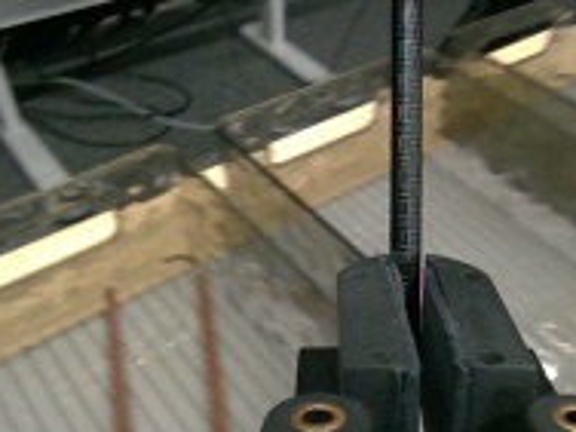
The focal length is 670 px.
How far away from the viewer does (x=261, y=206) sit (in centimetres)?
33.4

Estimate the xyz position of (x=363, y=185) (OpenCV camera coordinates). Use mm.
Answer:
(50, -20, 439)

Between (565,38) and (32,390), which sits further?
(565,38)

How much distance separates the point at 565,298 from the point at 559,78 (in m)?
0.244

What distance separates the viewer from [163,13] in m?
2.109

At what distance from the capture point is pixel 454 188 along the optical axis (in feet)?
1.420

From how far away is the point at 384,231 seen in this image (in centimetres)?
40.5

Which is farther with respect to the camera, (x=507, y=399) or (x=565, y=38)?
(x=565, y=38)

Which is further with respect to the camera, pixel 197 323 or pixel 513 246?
pixel 513 246

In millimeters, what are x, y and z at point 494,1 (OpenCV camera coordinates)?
(477, -491, 1529)

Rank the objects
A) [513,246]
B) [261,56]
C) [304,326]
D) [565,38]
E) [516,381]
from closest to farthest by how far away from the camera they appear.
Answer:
[516,381]
[304,326]
[513,246]
[565,38]
[261,56]

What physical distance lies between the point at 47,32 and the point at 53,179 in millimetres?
629

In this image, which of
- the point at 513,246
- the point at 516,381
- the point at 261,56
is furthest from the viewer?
the point at 261,56

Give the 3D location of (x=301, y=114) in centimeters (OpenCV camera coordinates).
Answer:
(0.9, -5.8, 39.5)

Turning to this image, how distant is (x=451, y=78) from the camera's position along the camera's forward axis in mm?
430

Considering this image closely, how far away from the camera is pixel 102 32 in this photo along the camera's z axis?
6.647ft

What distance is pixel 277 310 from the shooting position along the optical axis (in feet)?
1.036

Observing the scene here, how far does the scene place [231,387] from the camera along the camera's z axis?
32.0 centimetres

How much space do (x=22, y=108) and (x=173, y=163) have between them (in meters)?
1.534

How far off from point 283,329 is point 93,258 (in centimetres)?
11.0

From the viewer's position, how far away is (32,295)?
13.58 inches

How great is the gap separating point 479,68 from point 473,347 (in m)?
0.365

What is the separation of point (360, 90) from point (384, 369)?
0.357m
